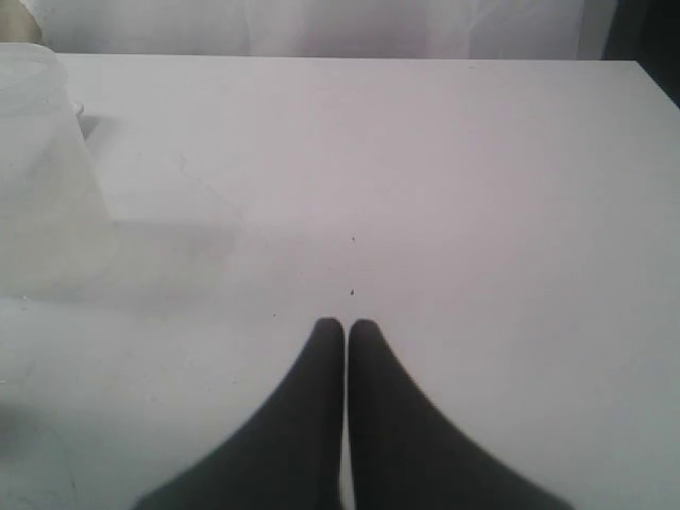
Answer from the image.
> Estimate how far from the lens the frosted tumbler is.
It's 0.304 m away.
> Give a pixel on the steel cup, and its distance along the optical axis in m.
The camera can't see the steel cup from here.
